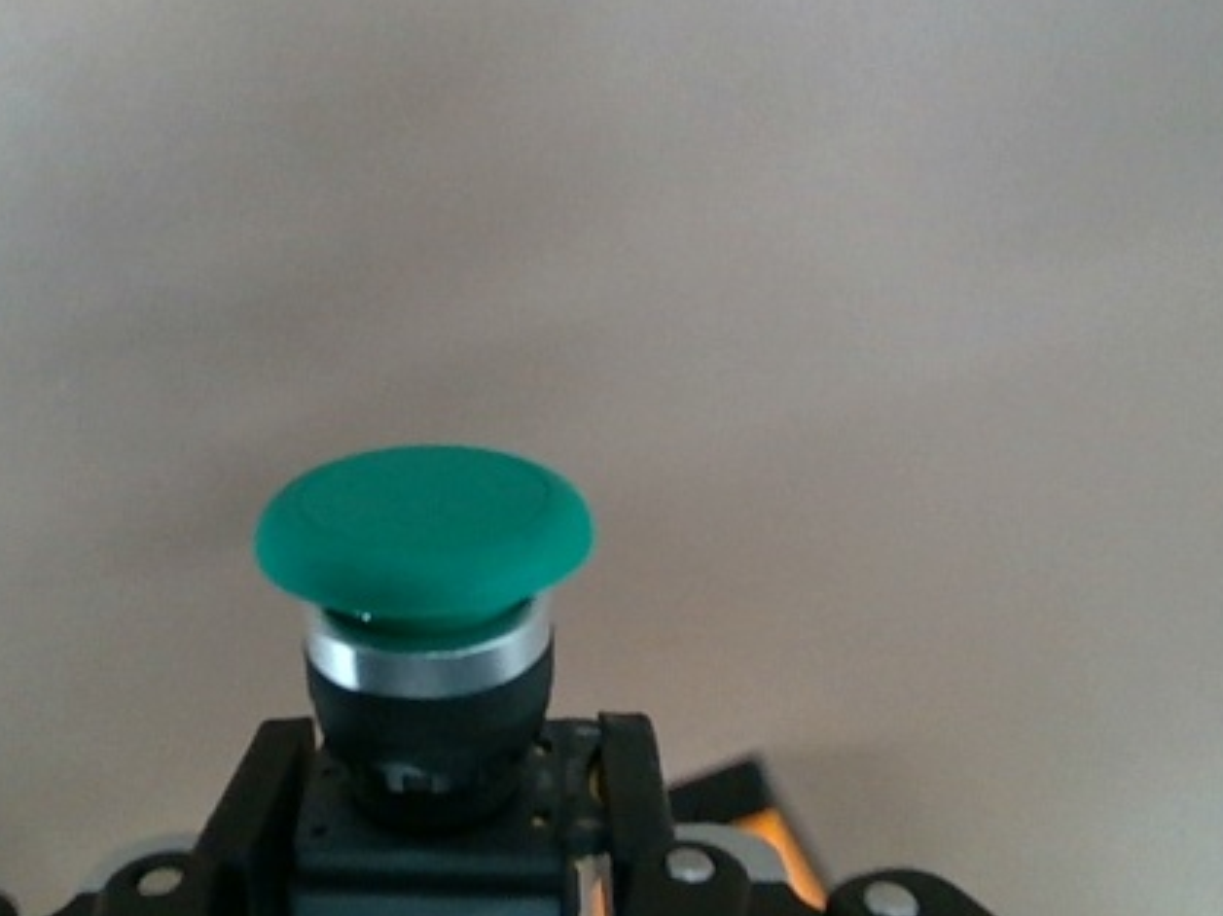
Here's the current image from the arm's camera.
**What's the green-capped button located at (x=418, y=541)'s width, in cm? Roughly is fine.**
4 centimetres

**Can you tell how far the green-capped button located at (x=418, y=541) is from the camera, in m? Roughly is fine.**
0.12 metres

